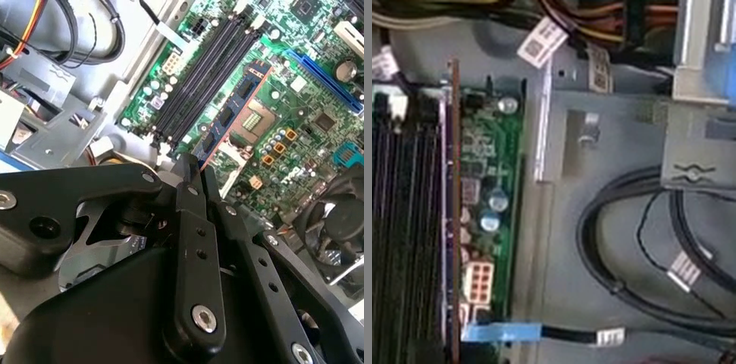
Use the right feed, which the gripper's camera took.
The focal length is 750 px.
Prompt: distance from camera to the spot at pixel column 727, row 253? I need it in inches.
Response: 14.9 inches

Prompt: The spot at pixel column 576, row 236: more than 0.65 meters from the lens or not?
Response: no

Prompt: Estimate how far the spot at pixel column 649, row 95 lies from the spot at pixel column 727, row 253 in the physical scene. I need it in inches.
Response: 3.3 inches

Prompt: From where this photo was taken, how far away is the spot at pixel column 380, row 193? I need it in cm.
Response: 32.6 centimeters

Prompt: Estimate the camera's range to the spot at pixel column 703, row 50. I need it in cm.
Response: 19.9 centimeters

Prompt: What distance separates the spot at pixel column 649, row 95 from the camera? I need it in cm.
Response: 35.6 centimeters

